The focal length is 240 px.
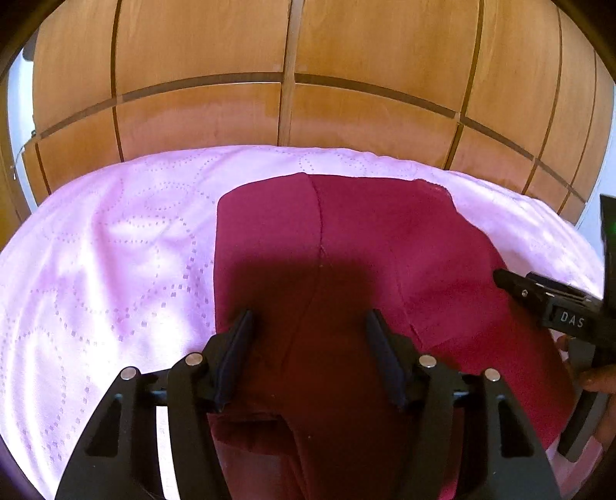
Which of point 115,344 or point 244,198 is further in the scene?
point 244,198

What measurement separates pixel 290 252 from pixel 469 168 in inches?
22.91

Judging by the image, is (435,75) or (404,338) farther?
(435,75)

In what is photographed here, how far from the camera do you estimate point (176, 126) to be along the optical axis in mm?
351

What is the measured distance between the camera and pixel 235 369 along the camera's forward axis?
8.2 centimetres

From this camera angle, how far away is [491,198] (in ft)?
1.157

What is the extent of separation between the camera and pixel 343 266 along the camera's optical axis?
0.137 meters

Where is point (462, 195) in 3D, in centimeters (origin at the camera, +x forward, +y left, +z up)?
(32.8, -25.9, 10.6)

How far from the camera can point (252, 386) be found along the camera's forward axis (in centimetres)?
9.0

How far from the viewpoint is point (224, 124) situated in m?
0.372

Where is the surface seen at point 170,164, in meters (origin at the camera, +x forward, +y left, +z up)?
(0.278, 0.193, 0.134)

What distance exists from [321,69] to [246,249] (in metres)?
0.376

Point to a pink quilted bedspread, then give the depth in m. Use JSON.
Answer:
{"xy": [116, 246], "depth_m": 0.167}

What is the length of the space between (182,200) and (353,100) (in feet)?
1.142

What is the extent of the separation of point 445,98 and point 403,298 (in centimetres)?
48.1

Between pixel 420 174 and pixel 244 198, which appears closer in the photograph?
pixel 244 198

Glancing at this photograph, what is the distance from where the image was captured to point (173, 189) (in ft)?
0.776

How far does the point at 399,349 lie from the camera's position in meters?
0.082

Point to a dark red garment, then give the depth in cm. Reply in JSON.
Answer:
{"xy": [347, 246], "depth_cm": 14.4}
